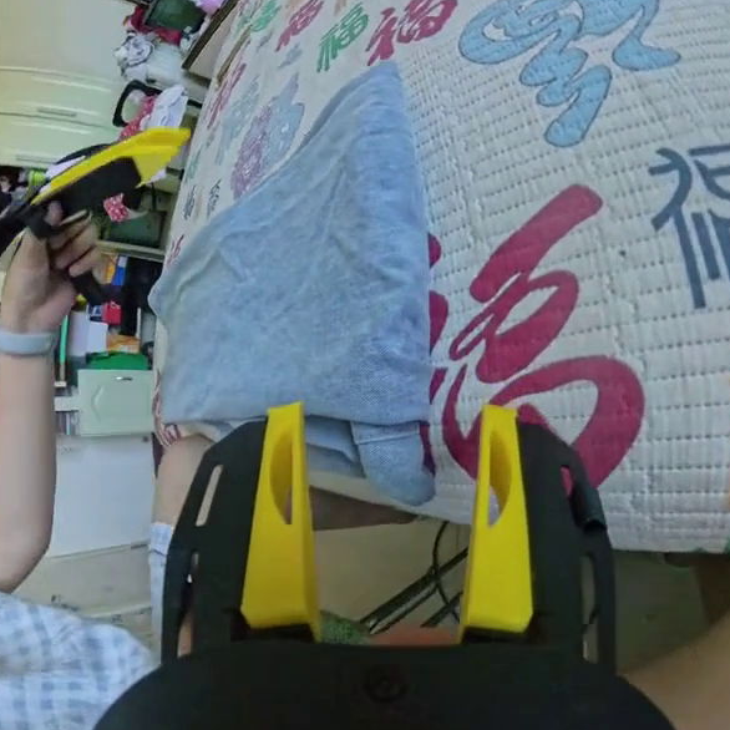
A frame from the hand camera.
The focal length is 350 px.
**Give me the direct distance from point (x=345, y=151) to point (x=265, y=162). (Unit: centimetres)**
29.0

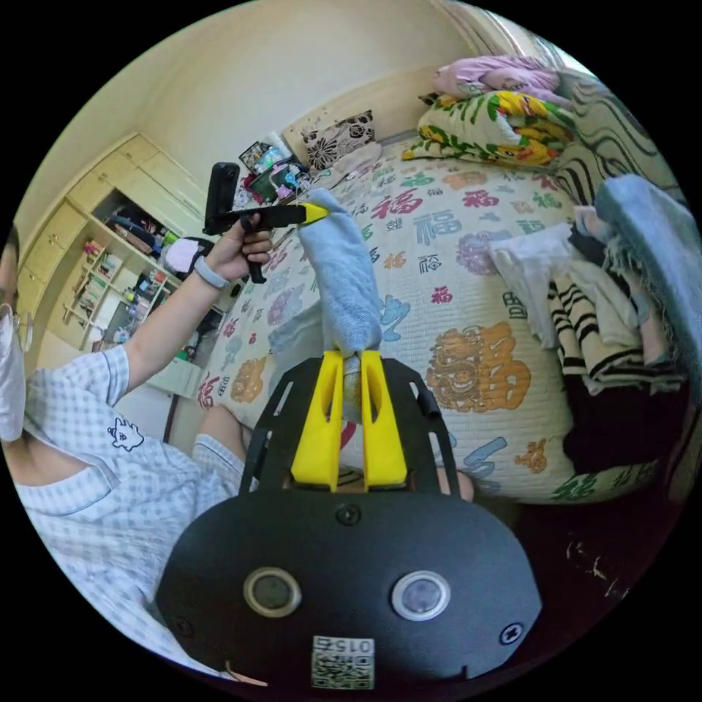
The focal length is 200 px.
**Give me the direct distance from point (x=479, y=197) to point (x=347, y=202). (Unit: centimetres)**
82.8

